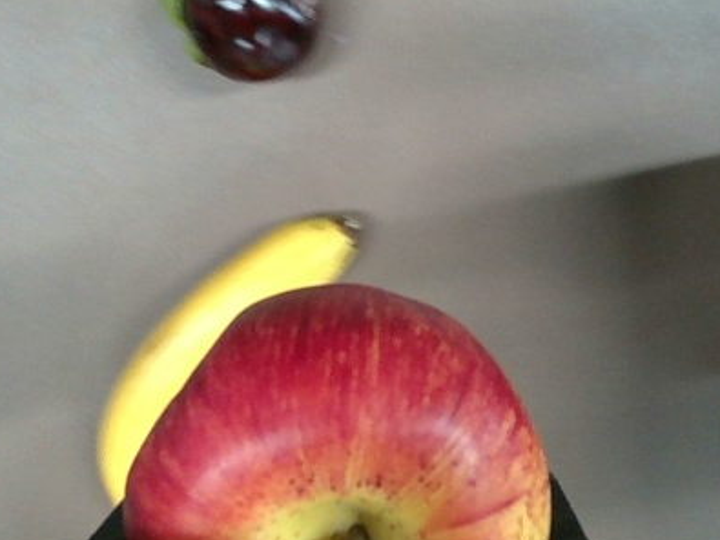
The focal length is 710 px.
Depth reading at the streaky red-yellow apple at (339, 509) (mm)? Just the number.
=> 117
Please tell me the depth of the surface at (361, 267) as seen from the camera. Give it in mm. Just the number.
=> 355
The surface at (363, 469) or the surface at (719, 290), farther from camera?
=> surface at (719, 290)
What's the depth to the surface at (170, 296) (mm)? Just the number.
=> 352
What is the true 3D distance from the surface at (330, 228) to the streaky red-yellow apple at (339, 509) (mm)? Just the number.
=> 212
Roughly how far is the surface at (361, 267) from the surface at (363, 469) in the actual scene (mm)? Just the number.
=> 243
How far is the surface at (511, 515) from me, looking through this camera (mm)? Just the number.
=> 116
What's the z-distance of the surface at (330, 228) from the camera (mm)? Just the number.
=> 321
